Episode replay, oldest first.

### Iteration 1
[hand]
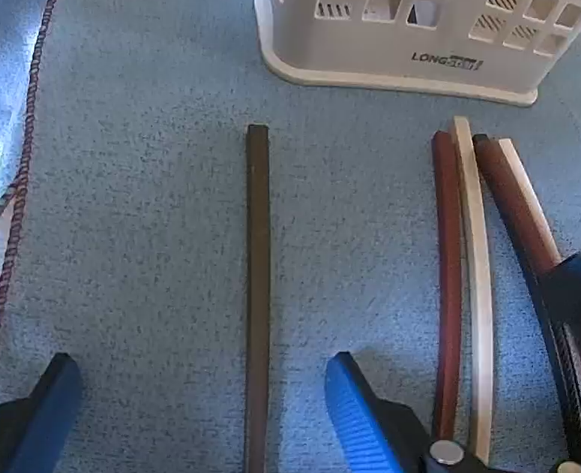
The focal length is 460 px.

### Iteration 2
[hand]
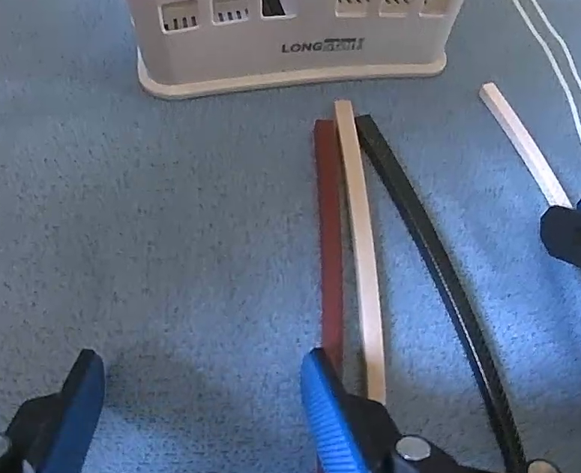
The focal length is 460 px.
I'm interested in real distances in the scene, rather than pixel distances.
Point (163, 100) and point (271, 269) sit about 8.0 centimetres from each other.
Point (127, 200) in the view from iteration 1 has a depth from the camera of 13.6 centimetres.
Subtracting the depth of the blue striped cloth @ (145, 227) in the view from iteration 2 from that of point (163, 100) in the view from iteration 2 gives 2.4 centimetres.
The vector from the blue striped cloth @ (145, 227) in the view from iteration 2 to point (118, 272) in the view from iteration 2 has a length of 1.8 centimetres.
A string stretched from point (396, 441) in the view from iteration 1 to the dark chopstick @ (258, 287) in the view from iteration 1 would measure 6.3 centimetres.
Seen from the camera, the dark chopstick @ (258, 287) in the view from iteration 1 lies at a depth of 13.4 centimetres.
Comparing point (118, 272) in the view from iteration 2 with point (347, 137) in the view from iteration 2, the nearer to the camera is point (118, 272) in the view from iteration 2.
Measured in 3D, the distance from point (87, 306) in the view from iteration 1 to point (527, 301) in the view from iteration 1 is 14.9 centimetres.
